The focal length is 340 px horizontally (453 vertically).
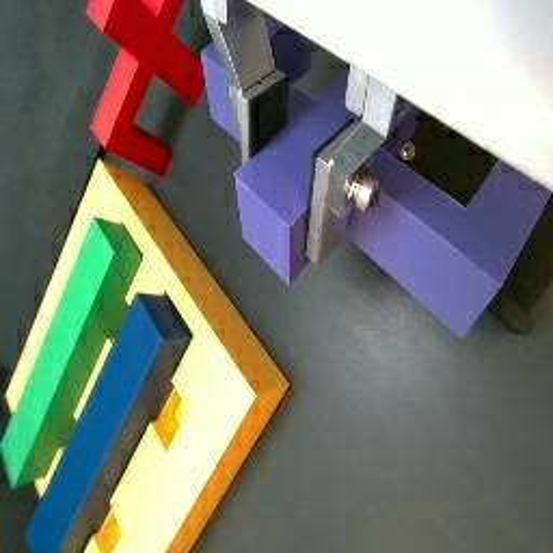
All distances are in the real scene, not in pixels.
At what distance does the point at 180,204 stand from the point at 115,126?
7.7cm

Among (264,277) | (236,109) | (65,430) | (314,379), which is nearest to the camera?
(236,109)

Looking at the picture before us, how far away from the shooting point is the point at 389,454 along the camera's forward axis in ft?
0.74

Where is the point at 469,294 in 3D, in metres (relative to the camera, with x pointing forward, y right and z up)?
(0.129, 0.077, -0.005)

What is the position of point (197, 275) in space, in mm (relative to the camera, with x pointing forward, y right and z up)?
(285, -61, 2)

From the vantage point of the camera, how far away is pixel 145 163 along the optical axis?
32.7 cm

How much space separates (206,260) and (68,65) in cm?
22.9

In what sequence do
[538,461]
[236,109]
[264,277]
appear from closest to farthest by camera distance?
[236,109] → [538,461] → [264,277]

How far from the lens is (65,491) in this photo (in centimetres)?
26.3

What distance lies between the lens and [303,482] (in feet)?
0.83

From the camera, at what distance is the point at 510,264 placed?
0.12m

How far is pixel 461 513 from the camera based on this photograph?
20.3 cm

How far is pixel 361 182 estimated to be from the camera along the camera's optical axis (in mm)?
124

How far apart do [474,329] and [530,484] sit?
69mm

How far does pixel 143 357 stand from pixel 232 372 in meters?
0.06

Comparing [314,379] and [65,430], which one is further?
[65,430]

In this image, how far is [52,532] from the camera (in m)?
0.27

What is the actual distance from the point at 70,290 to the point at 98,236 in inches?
1.83

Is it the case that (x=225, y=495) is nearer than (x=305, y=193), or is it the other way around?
(x=305, y=193)

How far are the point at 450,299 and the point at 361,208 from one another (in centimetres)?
4.7

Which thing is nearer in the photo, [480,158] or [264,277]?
[480,158]

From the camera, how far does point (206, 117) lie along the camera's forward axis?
1.068 ft

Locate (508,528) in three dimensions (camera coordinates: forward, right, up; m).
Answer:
(0.192, 0.137, -0.107)
